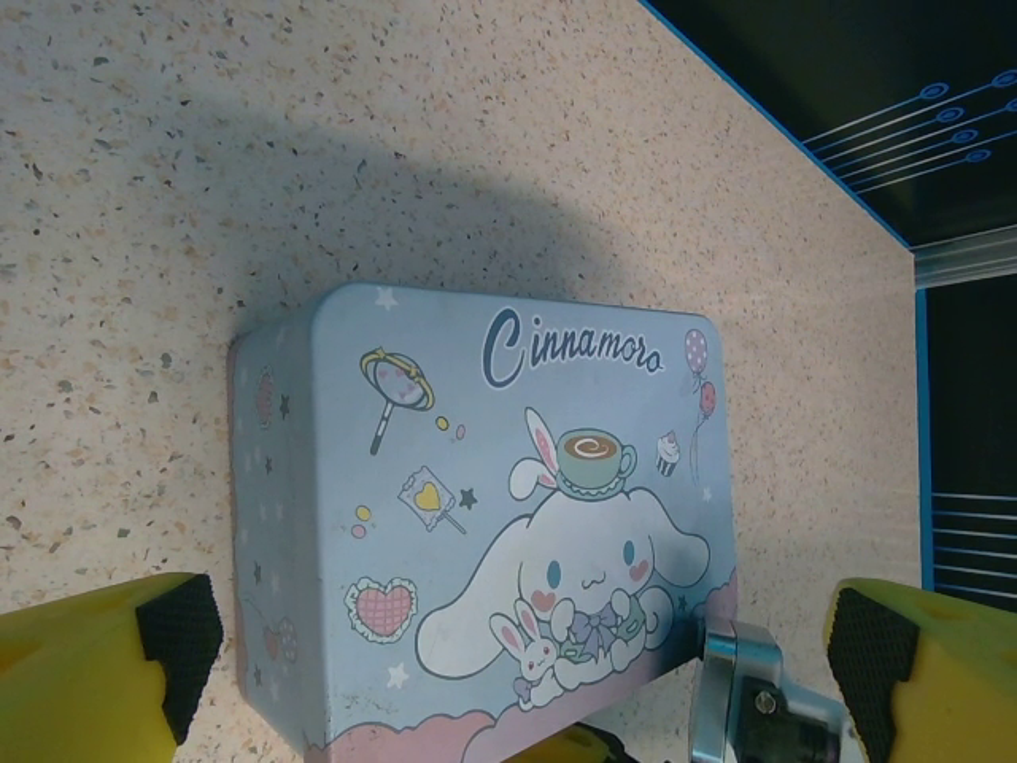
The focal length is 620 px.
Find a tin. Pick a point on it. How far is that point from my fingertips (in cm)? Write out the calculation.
Where the fingertips would meet: at (516, 607), depth ≈ 9.3 cm
Tin: at (477, 477), depth ≈ 16.8 cm
Forward = object depth - fingertip depth = 16.8 - 9.3 = 7.5 cm
Right of the fingertips ≈ -1.0 cm
Down from the fingertips ≈ -0.8 cm
Straight-line distance = sqrt(forward^2 + right^2 + down^2) = sqrt(7.5^2 + (-1.0)^2 + (-0.8)^2) = 7.6 cm
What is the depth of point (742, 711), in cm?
18.2
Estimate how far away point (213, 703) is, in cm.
19.0
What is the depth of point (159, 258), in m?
0.19
